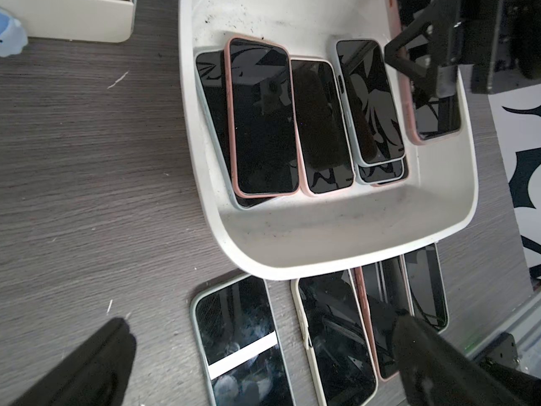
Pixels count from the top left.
What distance separates the top phone @ (x=264, y=154) from the camera? [centimeters] -> 27.6 cm
Looking at this picture, how long is the top phone @ (x=264, y=154)? [centimeters] -> 14.8 cm
How far is the laid-out phone @ (x=252, y=403) from where the picture was taken? [centimeters] -> 25.1 cm
